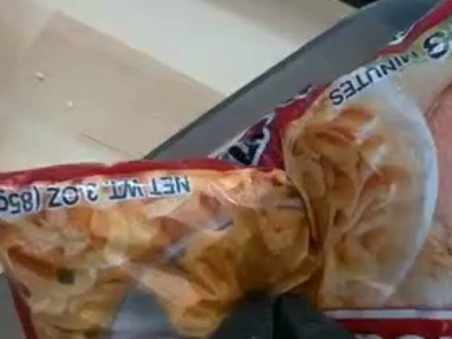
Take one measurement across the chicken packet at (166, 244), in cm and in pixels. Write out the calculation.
Real size ~ 5.5 cm
Opposite edges: (20, 314), (291, 185)
Size in pixels = sqrt((291 - 20)**2 + (314 - 185)**2) = 300 px
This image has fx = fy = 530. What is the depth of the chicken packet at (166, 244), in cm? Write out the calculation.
Distance = focal length * real size / size in pixels = 530 * 5.5 / 300 = 9.7 cm
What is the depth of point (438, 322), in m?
0.091
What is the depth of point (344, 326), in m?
0.093
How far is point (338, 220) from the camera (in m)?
0.094
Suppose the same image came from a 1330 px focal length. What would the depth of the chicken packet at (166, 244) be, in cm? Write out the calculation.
Distance = focal length * real size / size in pixels = 1330 * 5.5 / 300 = 24.4 cm
